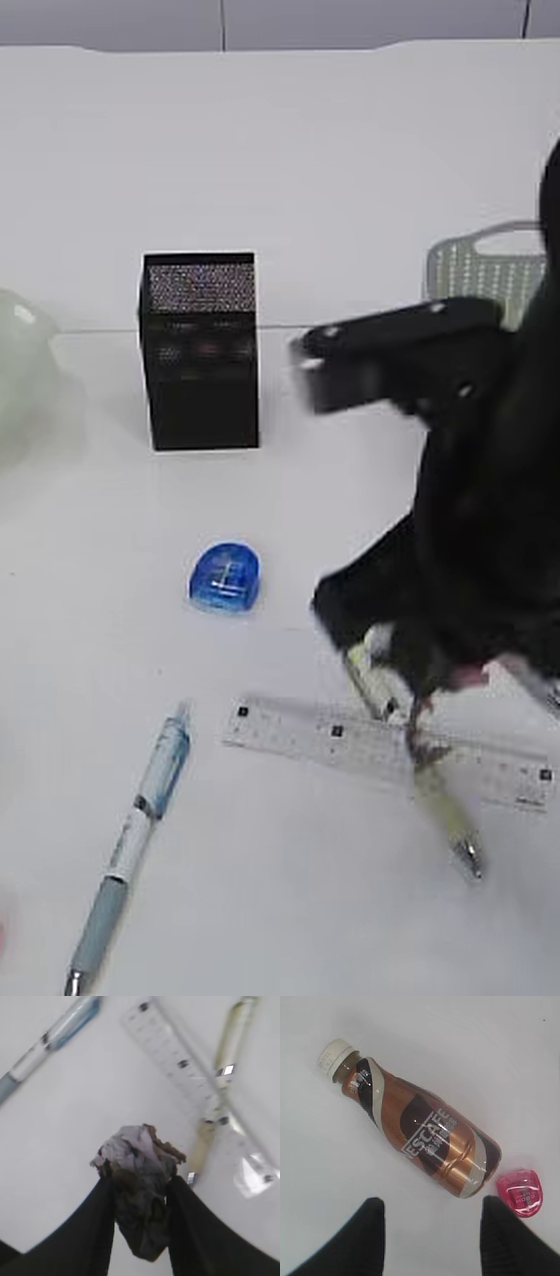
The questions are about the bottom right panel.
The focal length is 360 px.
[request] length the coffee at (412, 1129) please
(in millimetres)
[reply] Roughly 165 mm at its longest.
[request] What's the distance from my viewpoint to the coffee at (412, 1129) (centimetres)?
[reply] Somewhere near 27.8 cm.
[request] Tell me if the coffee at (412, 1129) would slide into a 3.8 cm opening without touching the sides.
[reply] No.
